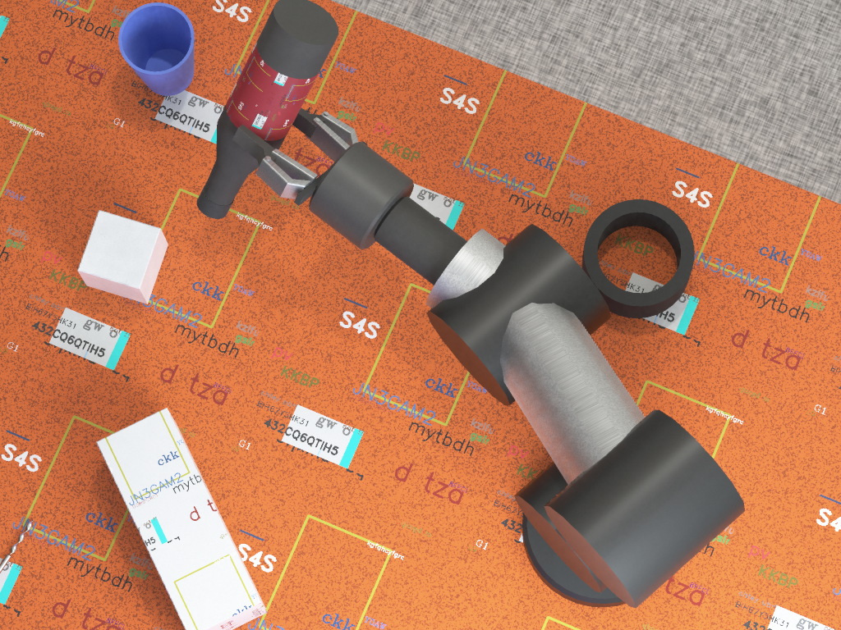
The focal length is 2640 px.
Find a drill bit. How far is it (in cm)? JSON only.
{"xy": [15, 545], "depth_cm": 239.2}
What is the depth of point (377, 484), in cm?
240.1
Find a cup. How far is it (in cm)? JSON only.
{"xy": [159, 47], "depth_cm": 249.2}
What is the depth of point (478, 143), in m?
2.473
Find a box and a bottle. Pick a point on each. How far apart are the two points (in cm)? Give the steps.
Box: at (181, 525), depth: about 232.2 cm
Bottle: at (268, 94), depth: about 227.4 cm
Difference across the image: about 38.4 cm
Depth difference = 232.2 - 227.4 = 4.8 cm
Total distance = sqrt(difference across the image^2 + depth difference^2) = sqrt(38.4^2 + 4.8^2) = 38.7 cm
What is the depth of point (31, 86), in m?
2.497
